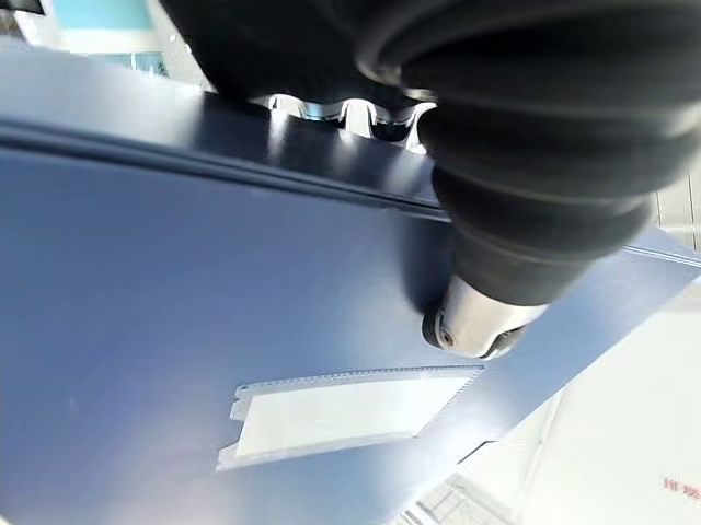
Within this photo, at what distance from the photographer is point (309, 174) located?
72 mm

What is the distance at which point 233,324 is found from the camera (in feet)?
0.297

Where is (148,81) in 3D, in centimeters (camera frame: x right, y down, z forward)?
(-5.1, -4.8, 8.4)

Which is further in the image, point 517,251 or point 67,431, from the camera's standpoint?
point 67,431

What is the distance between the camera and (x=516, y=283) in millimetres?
80

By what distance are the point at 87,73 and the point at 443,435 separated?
0.678 ft

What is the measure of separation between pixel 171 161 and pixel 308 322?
0.179ft

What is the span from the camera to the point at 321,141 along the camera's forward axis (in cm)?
9.2

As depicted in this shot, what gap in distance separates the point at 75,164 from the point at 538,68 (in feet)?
0.241

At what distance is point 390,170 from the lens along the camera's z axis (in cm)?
9.3

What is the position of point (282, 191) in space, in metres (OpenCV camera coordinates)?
(-0.016, -0.019, 0.072)

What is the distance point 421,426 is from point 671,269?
136mm

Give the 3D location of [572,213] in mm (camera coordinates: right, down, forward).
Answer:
(38, -12, 62)

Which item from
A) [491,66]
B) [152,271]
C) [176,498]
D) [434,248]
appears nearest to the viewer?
[491,66]

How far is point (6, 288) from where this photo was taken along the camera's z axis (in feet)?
0.211

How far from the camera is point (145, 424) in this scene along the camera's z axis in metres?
0.101

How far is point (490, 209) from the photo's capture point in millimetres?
68

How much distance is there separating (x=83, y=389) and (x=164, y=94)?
74mm

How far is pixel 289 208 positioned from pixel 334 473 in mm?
149

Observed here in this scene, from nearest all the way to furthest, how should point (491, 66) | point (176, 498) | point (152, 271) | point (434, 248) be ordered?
point (491, 66), point (152, 271), point (434, 248), point (176, 498)

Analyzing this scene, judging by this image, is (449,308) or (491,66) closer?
(491,66)

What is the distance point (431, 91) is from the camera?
60mm

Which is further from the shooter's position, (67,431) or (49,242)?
(67,431)
